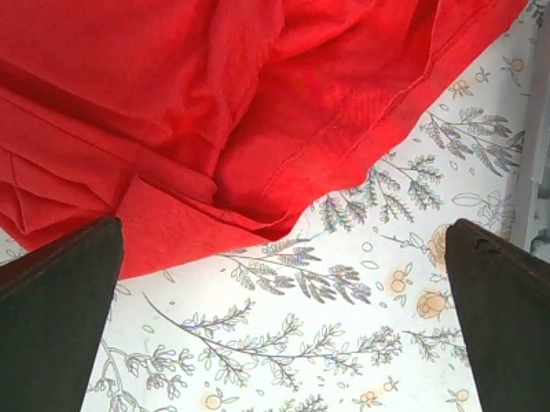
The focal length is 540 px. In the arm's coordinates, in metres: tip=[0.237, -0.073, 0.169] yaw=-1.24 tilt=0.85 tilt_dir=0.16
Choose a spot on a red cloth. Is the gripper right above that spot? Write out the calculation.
Red cloth: pixel (195, 32)
Spot straight below the gripper: (234, 186)
Offset right in the picture ≈ -0.020 m
Offset up in the picture ≈ 0.079 m
Picture right, in the arm's axes = (cos(yaw), sin(yaw)) = (cos(-1.24), sin(-1.24)) = (0.325, -0.946)
Picture up, in the arm's axes = (-sin(yaw), cos(yaw)) = (0.946, 0.325)
Move = offset right × picture right + offset up × picture up = -0.020 × (0.325, -0.946) + 0.079 × (0.946, 0.325) = (0.068, 0.045) m
New position = tip + move = (0.237, -0.073) + (0.068, 0.045) = (0.305, -0.028) m
Distance to move = √(0.068² + 0.045²) = 0.082 m
Lined up (within 0.02 m)? 0.082 ≥ 0.02, so no
